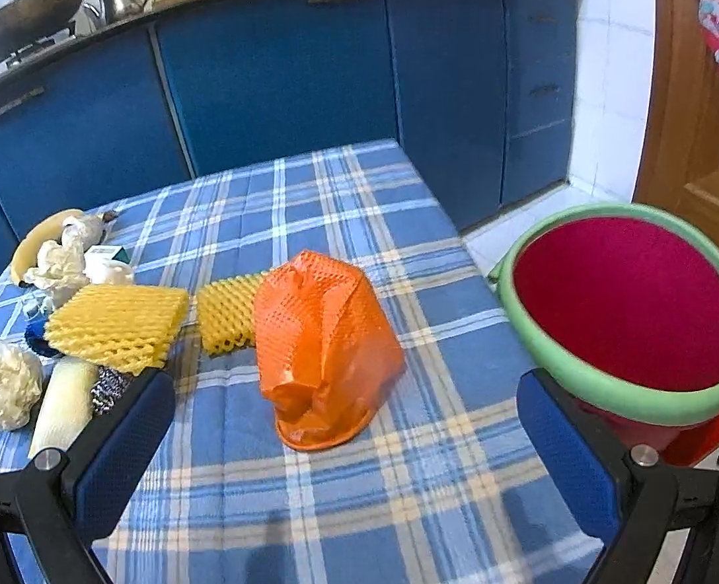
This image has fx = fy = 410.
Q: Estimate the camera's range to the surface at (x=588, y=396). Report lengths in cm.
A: about 21.5 cm
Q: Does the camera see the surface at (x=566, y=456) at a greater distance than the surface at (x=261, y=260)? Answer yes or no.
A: no
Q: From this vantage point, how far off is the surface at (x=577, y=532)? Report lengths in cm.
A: about 14.7 cm
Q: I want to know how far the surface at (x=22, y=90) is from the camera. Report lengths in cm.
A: about 43.4 cm
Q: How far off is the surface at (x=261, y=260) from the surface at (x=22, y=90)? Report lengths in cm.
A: about 56.9 cm
